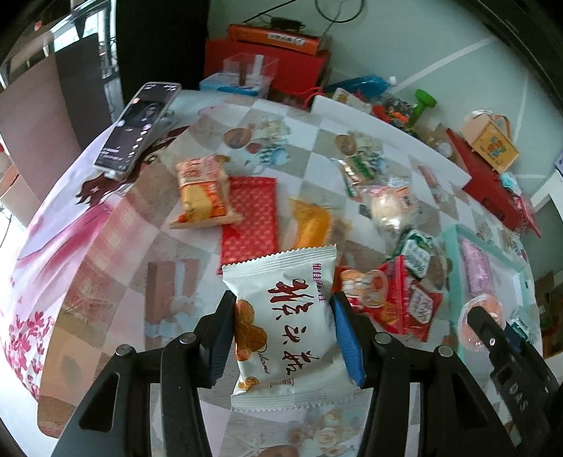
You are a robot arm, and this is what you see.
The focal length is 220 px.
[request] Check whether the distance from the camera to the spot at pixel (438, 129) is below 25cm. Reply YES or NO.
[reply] NO
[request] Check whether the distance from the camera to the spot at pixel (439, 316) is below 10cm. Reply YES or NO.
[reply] NO
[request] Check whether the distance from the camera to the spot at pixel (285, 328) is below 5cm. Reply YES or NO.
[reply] NO
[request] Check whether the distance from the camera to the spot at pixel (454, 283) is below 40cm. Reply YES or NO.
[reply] YES
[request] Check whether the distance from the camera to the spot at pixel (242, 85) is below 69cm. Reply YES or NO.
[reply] YES
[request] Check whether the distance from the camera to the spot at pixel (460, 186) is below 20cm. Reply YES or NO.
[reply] NO
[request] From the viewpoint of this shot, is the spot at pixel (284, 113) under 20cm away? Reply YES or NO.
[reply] NO
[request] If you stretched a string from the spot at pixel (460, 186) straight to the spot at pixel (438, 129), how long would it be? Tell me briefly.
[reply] About 29cm apart.
